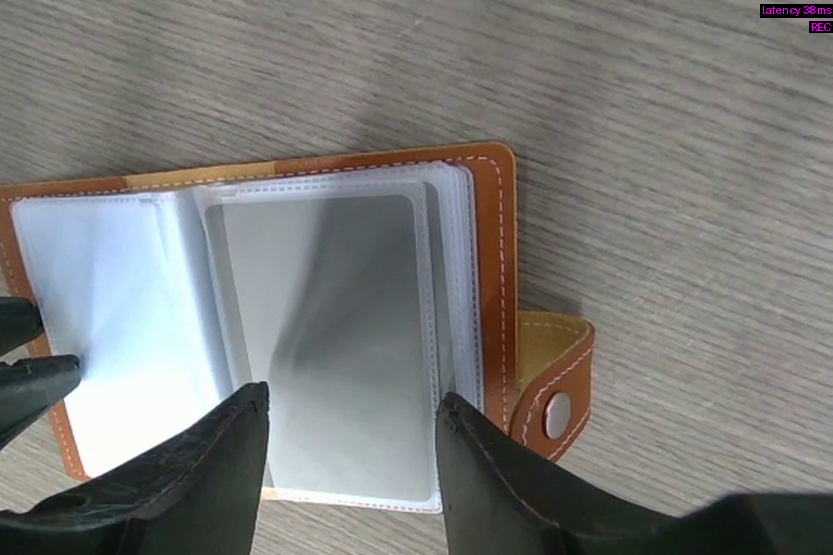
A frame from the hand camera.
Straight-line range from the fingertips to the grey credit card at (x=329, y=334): 1.9 cm.
